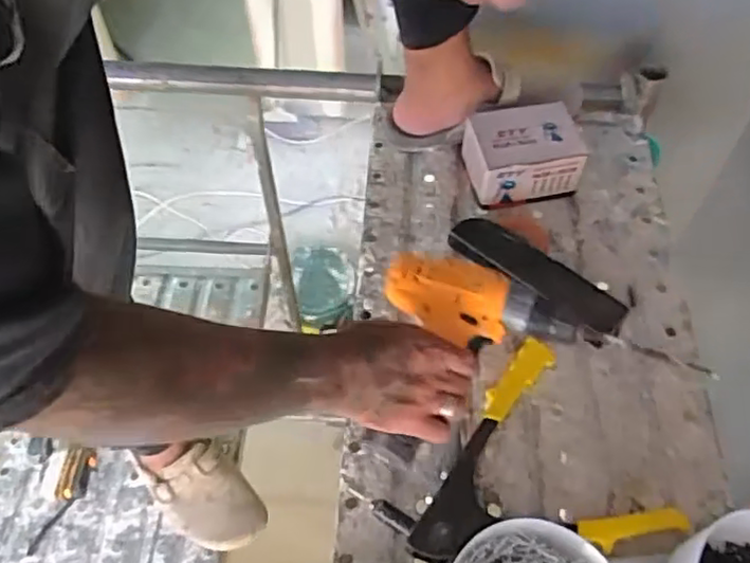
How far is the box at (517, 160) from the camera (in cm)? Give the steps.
Edges: (463, 162), (585, 142)
Actual size ~ 15.5 cm
Size in pixels = sqrt((585 - 463)**2 + (162 - 142)**2) = 124 px
Focal length ~ 670 px
Depth = focal length * actual size / size in pixels = 670 * 15.5 / 124 = 83.8 cm
